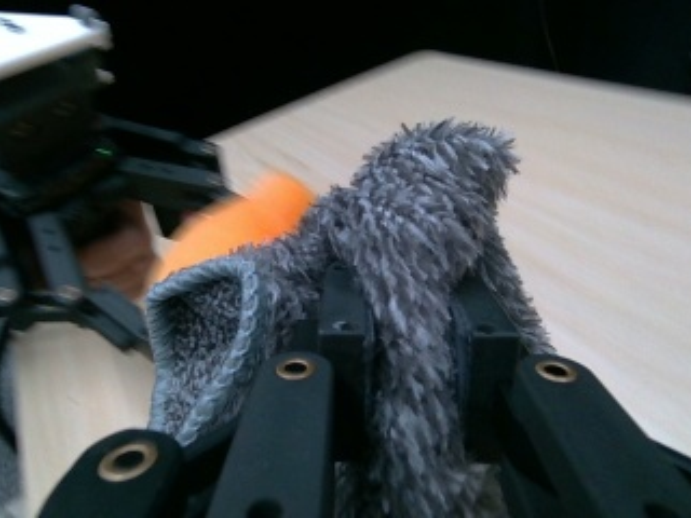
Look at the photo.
The distance between the lens and point [273, 255] is 95mm.
Seen from the camera, the grey cloth at [424, 216] lies at a depth of 85mm.
The front-to-back separation from point [506, 430] back to point [510, 290] is 26mm.
Point [150, 387] appears at a camera distance of 287mm.
The distance from the camera to point [674, 216] is 318mm.
For point [437, 80] versus point [195, 355], closer to the camera is point [195, 355].
The straight-line distance between point [150, 387] and the grey cloth at [424, 216] is 257mm.
